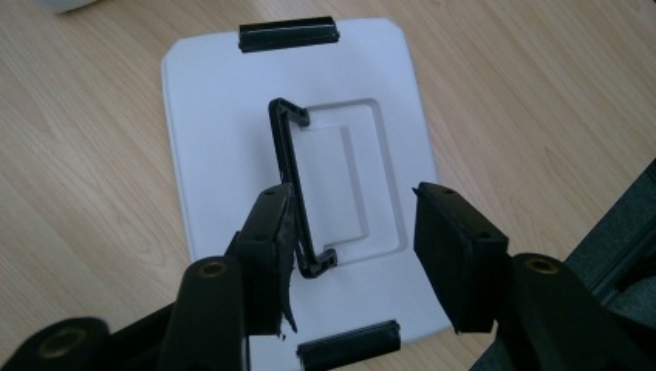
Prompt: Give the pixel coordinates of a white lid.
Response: (217,155)

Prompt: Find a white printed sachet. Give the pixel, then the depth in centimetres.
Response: This image doesn't seem to have a white printed sachet in it.

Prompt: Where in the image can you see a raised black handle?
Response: (287,153)

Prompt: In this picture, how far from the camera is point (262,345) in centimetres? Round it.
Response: around 22 centimetres

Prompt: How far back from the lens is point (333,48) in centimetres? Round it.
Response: around 24 centimetres

